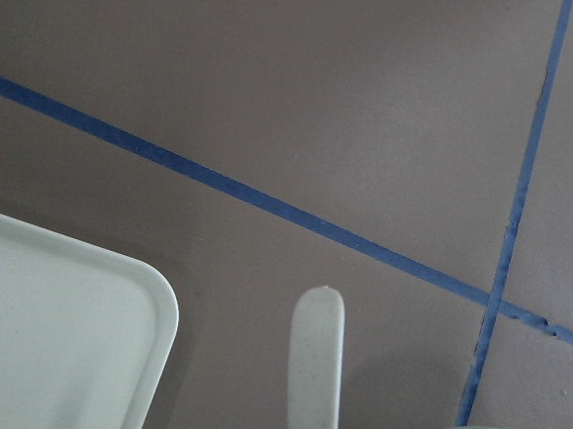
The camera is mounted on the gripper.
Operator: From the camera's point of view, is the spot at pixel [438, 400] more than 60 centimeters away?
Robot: nope
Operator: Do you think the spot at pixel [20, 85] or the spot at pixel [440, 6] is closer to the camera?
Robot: the spot at pixel [20, 85]
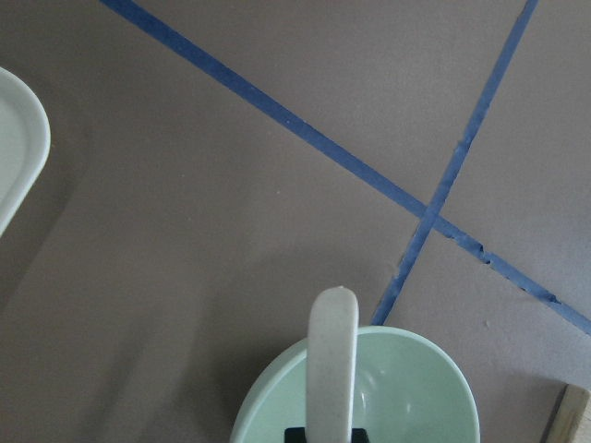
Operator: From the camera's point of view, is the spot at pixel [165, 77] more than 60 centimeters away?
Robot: nope
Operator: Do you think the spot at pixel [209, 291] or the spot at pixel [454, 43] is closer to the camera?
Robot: the spot at pixel [209, 291]
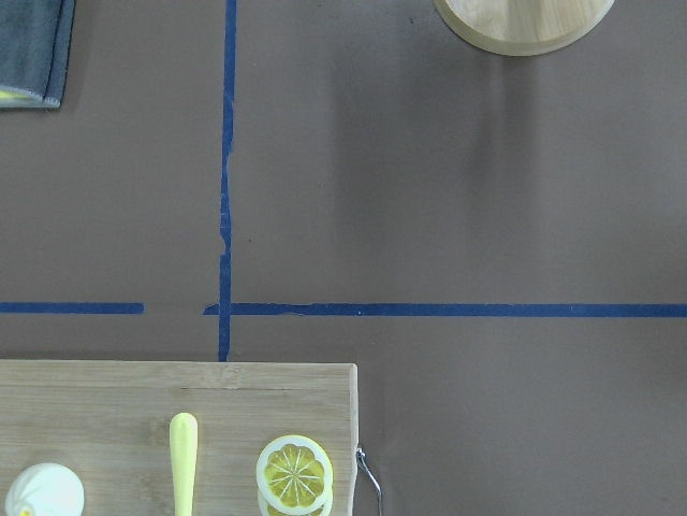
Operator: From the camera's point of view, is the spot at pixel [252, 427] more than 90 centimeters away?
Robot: nope
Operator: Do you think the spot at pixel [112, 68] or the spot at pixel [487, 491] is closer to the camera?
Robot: the spot at pixel [487, 491]
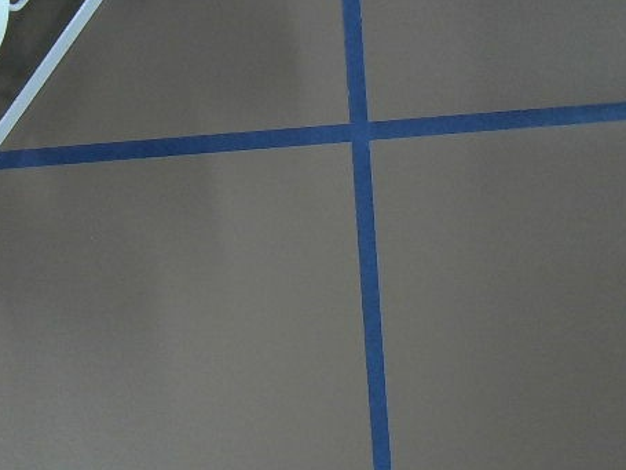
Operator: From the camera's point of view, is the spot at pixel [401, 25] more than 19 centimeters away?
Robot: yep
